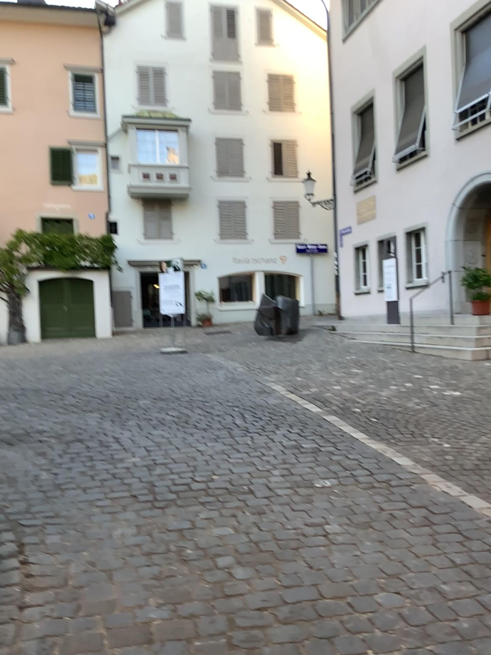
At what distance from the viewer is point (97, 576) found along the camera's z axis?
2537mm

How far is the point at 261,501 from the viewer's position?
137 inches

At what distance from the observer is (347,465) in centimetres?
419

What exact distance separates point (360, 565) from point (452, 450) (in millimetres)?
2237

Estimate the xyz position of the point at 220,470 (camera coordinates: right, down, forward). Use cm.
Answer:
(-18, 113, 407)

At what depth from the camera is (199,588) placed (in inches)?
95.8

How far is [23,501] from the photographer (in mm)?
3500

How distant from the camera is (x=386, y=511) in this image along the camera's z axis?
3.31m

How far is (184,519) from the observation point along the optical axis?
3.19 m

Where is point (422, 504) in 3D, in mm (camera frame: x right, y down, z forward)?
(1121, 1159, 3432)

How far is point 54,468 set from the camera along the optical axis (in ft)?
13.7

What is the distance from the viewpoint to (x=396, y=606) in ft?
7.56

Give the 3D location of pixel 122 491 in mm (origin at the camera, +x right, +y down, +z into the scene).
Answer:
(-819, 1150, 3658)

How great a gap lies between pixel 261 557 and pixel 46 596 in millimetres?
1008
